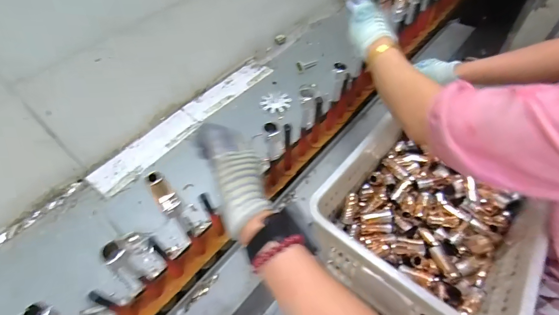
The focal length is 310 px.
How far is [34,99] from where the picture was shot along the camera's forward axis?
60.0 cm

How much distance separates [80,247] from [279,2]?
0.898 metres

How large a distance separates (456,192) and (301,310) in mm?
574

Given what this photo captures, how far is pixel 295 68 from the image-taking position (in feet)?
3.186

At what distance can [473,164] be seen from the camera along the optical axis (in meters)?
0.422

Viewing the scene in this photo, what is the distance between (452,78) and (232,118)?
55.0 cm

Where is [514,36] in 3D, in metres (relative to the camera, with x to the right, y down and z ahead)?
(0.788, -0.407, 1.040)

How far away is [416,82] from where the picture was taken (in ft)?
1.539

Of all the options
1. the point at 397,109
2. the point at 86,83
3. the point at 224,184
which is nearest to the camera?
the point at 224,184

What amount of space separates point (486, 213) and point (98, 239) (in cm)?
83.6

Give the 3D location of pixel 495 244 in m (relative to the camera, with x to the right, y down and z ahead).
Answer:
(0.461, 0.187, 0.661)

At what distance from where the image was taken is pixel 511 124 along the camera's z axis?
379 millimetres

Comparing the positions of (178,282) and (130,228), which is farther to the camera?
(130,228)

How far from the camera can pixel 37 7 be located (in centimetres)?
59.6

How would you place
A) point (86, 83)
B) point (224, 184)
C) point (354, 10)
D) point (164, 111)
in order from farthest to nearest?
point (164, 111)
point (86, 83)
point (354, 10)
point (224, 184)

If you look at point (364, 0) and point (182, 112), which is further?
point (182, 112)

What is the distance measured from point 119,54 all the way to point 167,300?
572 millimetres

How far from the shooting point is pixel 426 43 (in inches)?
41.43

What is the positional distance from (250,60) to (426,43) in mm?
597

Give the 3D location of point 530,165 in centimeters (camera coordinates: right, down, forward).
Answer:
(31.4, 0.9, 38.8)

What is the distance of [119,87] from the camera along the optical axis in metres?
0.758

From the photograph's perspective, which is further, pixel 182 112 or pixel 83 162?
pixel 182 112

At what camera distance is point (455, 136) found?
418 mm
